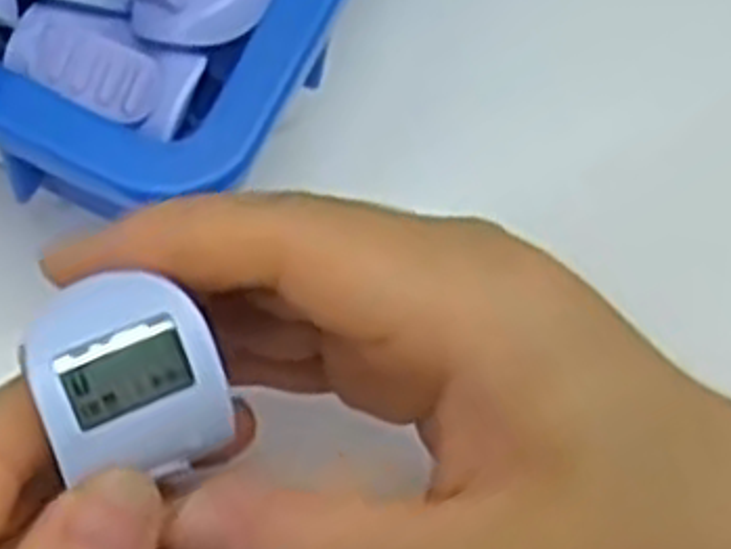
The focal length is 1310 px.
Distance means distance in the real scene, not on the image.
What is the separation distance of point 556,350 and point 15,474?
0.090m

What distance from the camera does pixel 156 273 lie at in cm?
21.3

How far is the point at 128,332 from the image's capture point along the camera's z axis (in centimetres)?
20.9

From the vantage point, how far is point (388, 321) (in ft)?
0.704

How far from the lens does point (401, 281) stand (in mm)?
214

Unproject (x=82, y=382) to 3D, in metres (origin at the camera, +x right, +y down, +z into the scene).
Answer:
(-0.046, 0.017, 0.208)

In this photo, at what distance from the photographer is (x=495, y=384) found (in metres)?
0.215

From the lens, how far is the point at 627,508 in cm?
21.8

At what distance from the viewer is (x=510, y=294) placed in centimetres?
21.7

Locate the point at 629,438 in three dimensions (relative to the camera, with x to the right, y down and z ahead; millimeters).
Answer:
(41, 27, 219)

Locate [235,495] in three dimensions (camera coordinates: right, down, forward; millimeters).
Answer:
(-22, 36, 213)

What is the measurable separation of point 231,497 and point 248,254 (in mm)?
40

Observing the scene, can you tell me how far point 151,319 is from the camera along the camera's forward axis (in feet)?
0.690

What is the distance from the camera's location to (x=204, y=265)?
214mm
